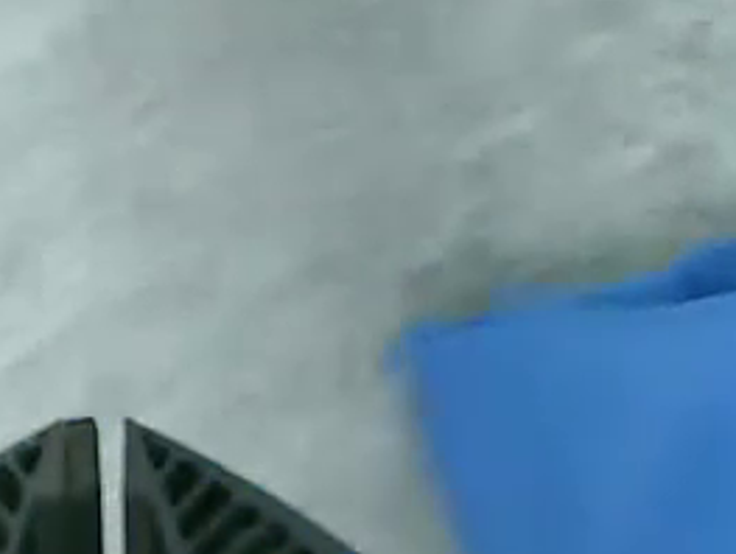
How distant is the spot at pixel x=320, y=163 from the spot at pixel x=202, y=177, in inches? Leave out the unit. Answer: 1
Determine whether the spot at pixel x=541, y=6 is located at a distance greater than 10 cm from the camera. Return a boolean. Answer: True
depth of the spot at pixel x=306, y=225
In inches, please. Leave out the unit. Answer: 10
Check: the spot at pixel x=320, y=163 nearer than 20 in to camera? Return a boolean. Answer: True
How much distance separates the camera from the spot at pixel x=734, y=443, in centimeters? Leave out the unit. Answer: 24
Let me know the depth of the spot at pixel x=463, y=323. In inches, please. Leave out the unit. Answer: 10
